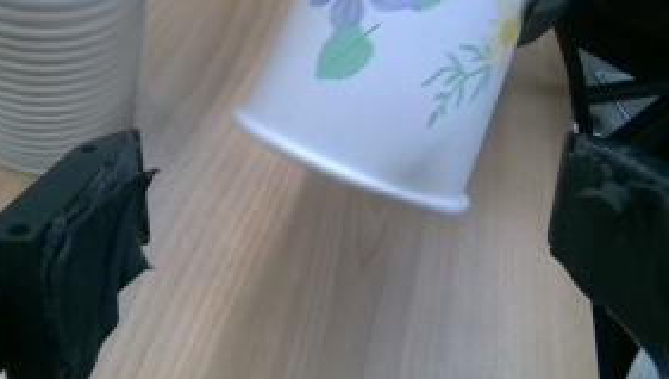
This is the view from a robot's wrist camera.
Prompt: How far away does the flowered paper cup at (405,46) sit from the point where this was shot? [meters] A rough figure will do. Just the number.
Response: 0.11

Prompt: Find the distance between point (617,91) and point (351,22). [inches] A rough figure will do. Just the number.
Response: 57

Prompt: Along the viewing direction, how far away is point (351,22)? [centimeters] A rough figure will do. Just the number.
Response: 11

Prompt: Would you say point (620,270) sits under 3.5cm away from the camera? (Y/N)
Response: N.

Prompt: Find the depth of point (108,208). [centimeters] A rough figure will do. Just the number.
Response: 8

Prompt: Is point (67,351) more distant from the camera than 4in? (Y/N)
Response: N.

